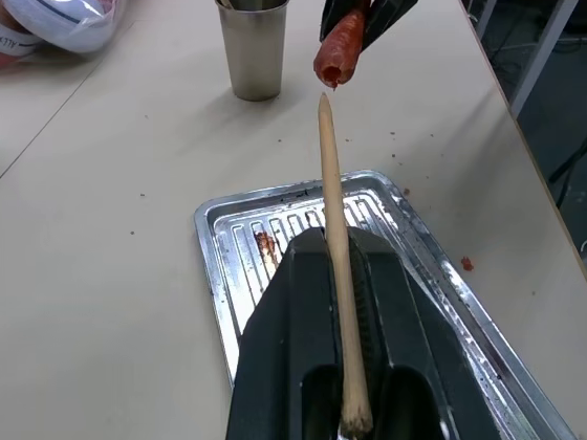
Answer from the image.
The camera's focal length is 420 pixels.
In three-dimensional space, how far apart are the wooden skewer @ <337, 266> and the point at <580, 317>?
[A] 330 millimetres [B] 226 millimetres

B

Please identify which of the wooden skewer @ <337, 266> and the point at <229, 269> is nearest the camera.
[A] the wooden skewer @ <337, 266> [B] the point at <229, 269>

A

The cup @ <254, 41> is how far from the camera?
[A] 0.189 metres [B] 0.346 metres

B

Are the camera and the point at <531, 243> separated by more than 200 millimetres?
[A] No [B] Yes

B

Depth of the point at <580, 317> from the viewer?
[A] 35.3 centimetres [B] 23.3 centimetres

B

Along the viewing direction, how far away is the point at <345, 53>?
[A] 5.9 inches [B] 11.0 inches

A

